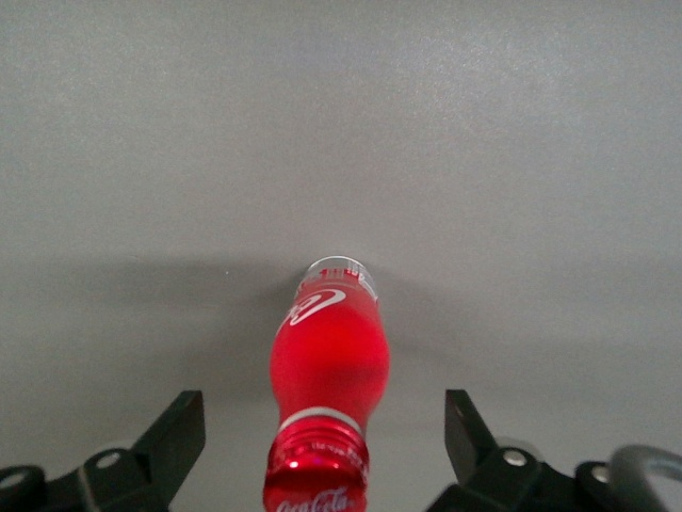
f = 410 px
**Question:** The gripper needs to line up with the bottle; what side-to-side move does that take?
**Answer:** 0.003 m right

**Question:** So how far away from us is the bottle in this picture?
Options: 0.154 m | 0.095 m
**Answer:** 0.154 m

